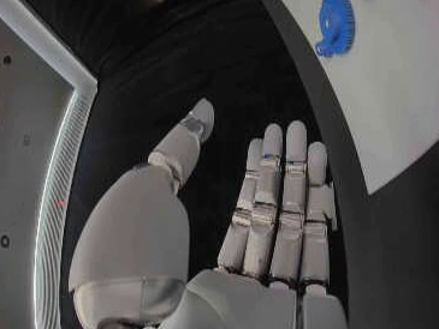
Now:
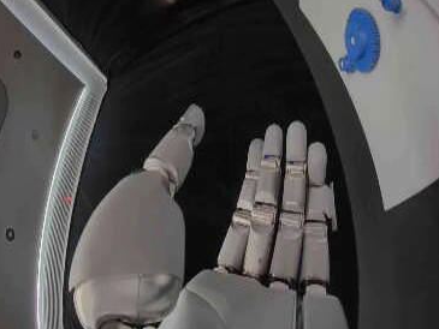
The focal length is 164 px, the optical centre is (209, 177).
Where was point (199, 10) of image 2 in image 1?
[187, 8]
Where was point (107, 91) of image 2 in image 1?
[98, 93]
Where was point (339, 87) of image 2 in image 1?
[320, 74]
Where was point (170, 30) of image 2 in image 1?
[159, 30]
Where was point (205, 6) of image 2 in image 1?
[193, 4]
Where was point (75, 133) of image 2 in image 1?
[66, 137]
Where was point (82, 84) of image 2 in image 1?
[72, 87]
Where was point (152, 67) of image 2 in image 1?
[141, 67]
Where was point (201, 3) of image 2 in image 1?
[189, 1]
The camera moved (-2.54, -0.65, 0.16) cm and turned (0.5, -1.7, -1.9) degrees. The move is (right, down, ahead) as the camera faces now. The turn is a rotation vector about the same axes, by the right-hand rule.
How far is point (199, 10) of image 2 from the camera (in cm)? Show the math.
In image 1: (187, 8)
Lens distortion: too large to triangulate
Depth ≈ 105.2 cm
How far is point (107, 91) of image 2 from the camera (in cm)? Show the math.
In image 1: (98, 93)
Lens distortion: too large to triangulate
Depth ≈ 147.1 cm
